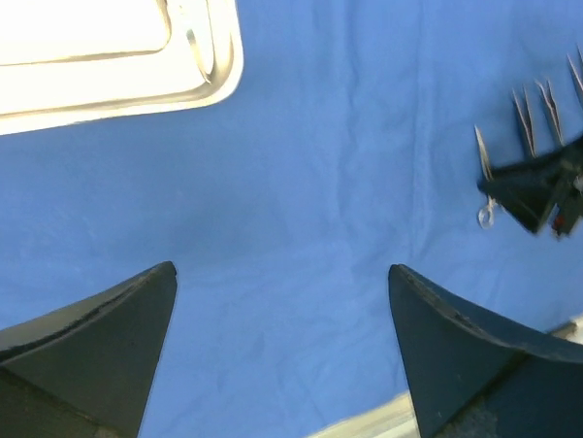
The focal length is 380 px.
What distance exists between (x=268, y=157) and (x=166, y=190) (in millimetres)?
85

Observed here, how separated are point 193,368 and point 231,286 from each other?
0.286 ft

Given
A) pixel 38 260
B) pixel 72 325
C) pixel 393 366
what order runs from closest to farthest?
pixel 72 325
pixel 38 260
pixel 393 366

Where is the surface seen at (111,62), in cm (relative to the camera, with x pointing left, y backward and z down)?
(11.7, -25.0, -10.2)

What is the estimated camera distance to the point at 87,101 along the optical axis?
25.1 cm

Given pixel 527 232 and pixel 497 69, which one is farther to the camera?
pixel 527 232

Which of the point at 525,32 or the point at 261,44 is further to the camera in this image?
the point at 525,32

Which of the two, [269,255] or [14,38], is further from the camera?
[269,255]

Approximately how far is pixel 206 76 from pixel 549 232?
1.648ft

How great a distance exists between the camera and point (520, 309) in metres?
0.55

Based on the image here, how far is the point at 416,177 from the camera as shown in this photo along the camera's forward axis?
38.8 cm

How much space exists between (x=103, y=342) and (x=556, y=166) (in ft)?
1.22

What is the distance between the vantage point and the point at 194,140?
0.29 meters

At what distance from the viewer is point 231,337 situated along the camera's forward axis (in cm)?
35.3

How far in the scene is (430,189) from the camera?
0.40 metres

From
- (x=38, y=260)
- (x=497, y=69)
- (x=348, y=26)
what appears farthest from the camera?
(x=497, y=69)

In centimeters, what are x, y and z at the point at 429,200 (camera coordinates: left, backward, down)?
(-14.7, -40.4, -2.0)

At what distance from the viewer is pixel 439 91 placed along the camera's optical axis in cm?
36.7

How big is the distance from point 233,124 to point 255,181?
4.9cm

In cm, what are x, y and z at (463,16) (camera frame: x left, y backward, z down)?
(-15.9, -35.2, -18.8)

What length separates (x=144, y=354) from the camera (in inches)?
4.60

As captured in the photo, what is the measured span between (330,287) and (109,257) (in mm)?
205

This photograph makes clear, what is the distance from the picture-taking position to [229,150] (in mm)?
300
